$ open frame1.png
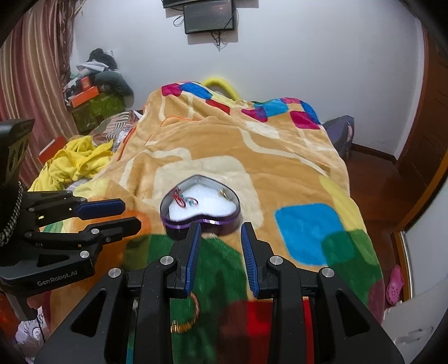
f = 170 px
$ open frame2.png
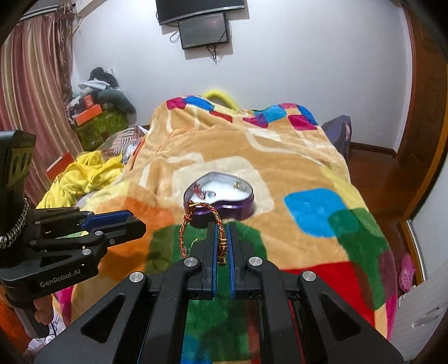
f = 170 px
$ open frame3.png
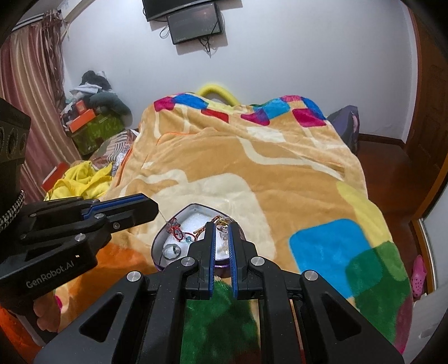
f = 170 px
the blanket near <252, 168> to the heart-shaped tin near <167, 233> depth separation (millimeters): 88
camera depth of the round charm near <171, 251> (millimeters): 176
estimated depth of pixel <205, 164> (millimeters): 303
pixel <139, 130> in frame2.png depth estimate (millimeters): 1032
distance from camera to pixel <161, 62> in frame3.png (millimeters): 1140
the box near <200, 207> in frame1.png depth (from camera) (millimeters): 225
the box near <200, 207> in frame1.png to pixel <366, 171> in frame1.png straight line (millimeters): 1668
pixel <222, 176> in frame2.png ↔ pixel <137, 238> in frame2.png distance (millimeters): 185
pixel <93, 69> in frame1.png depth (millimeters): 1033
